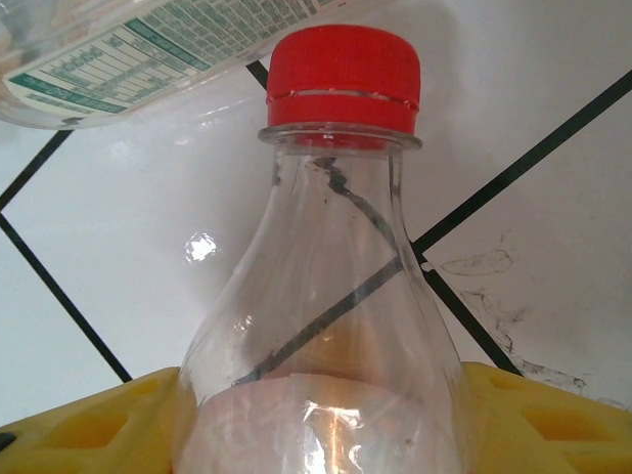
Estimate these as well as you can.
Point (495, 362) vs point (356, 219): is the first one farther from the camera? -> Yes.
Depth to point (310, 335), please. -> 6.7 cm.
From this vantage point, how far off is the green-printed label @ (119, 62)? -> 8.3 cm.
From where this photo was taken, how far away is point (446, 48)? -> 10.7 cm.
